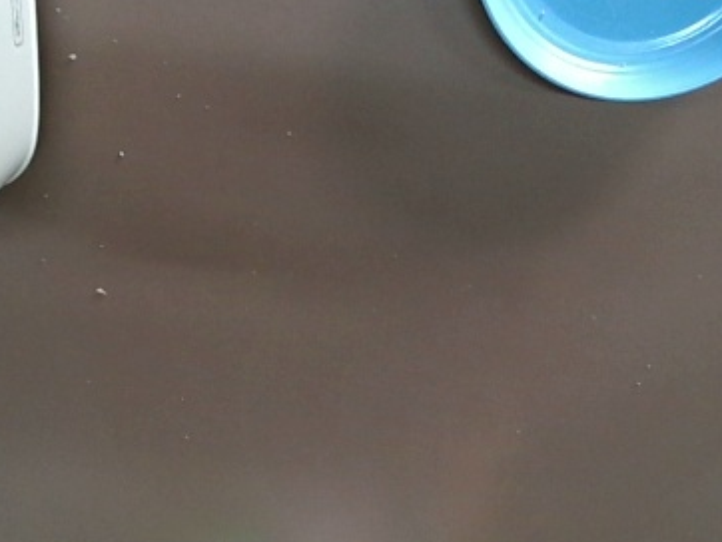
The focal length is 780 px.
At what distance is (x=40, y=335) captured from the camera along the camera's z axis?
53.4 cm

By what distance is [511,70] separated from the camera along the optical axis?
0.47m

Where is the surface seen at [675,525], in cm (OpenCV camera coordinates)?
(25.2, 20.6, 64.3)

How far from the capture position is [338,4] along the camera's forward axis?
44.8 centimetres

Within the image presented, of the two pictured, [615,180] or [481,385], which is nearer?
[615,180]

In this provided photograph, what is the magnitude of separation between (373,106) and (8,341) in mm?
308

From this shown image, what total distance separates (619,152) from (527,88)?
73 mm

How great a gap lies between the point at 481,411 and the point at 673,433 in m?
0.15

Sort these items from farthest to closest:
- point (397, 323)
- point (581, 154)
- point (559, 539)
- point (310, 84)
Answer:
point (559, 539) → point (397, 323) → point (581, 154) → point (310, 84)

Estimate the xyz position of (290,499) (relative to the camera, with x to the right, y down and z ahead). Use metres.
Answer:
(-0.057, 0.183, 0.613)

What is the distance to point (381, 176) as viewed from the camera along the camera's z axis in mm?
496

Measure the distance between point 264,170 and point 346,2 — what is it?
0.11 meters

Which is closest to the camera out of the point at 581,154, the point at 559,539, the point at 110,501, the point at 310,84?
the point at 310,84

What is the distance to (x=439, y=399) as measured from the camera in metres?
0.58

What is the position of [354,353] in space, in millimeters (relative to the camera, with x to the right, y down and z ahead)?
(-6, 60, 555)

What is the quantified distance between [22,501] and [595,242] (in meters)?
0.48

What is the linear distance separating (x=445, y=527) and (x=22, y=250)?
394 millimetres

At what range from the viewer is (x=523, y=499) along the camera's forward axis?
0.62 meters

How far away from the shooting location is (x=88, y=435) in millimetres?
576

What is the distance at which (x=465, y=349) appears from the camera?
1.833ft

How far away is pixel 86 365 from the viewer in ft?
1.80

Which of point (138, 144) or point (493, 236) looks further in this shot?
point (493, 236)

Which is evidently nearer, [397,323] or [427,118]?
[427,118]
